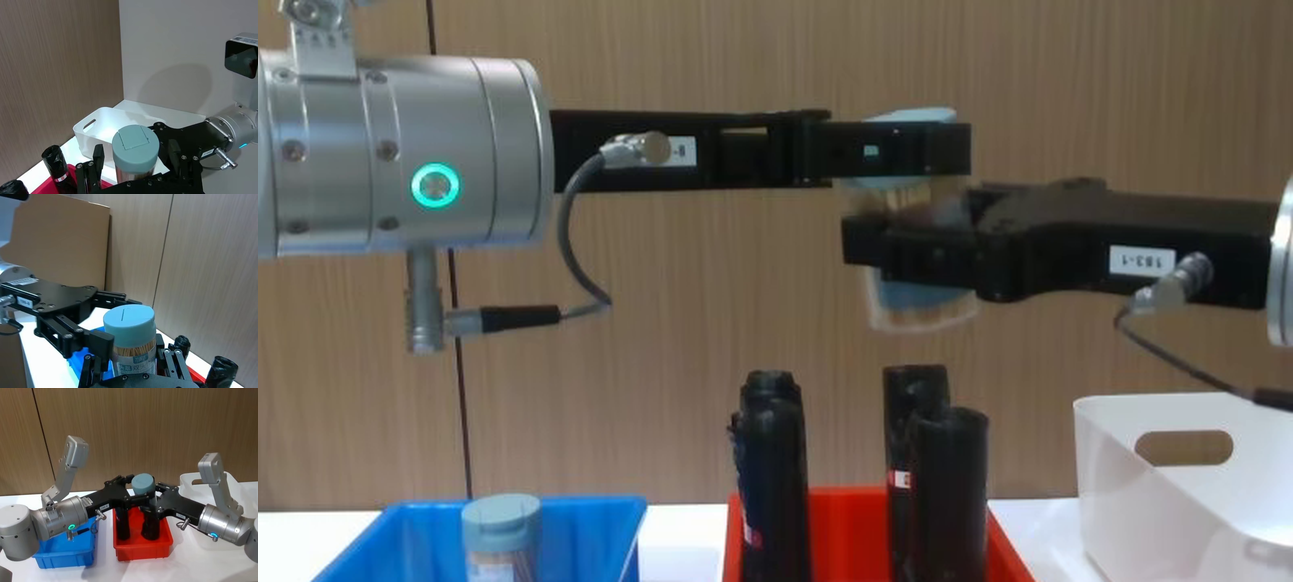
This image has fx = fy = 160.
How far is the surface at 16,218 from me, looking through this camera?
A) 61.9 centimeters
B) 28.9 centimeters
A
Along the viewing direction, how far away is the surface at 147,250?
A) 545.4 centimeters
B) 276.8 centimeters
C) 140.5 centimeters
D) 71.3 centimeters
D
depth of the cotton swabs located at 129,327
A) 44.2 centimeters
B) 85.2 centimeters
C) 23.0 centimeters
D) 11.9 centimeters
D
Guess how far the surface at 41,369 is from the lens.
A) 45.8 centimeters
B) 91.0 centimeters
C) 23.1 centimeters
A
